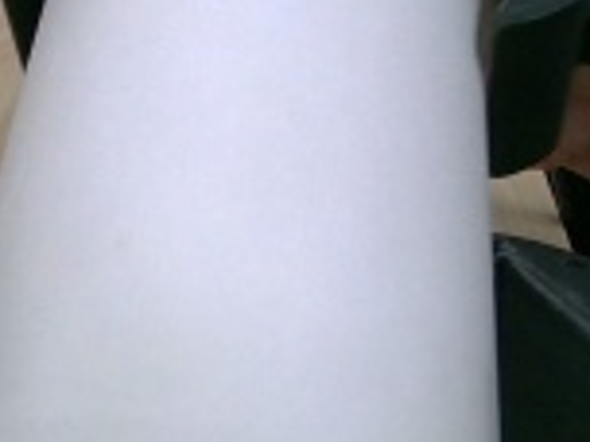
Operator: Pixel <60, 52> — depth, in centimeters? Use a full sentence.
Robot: The depth of pixel <60, 52> is 8.7cm.
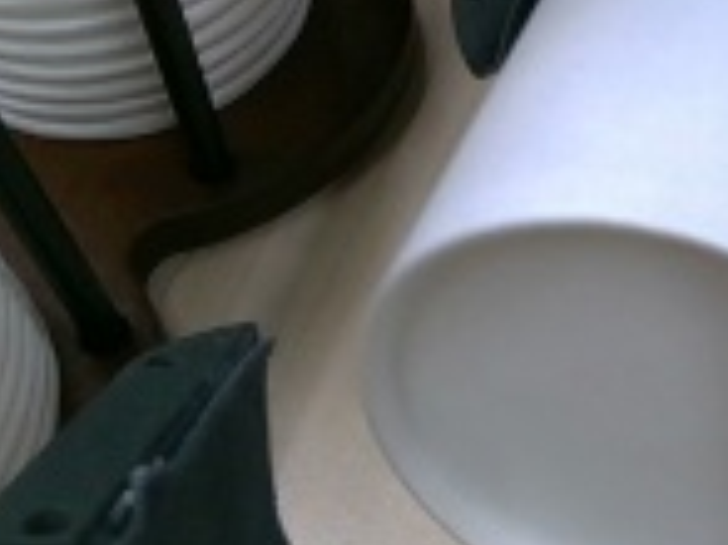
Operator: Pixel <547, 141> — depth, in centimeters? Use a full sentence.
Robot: The depth of pixel <547, 141> is 9.0cm.
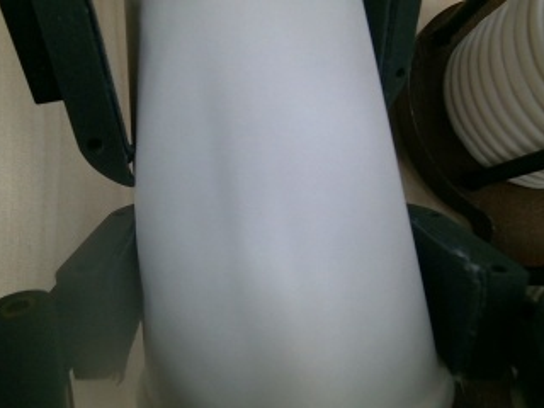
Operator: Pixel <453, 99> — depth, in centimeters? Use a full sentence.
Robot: The depth of pixel <453, 99> is 15.4cm.
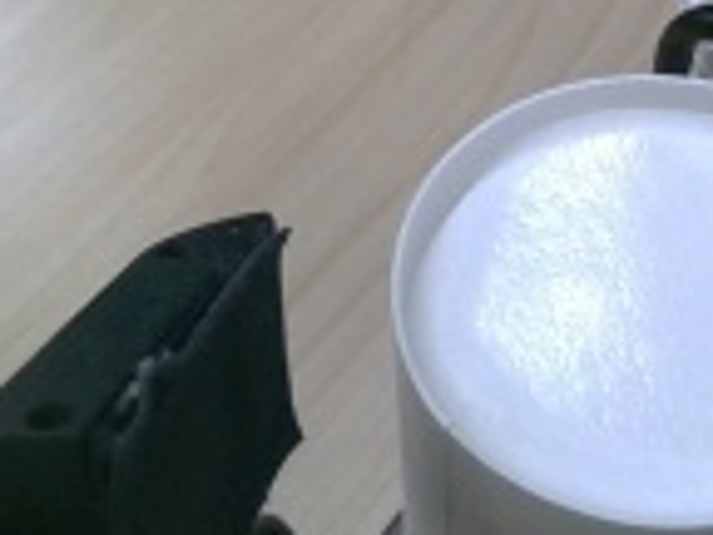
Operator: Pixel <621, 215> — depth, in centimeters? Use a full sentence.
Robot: The depth of pixel <621, 215> is 11.0cm.
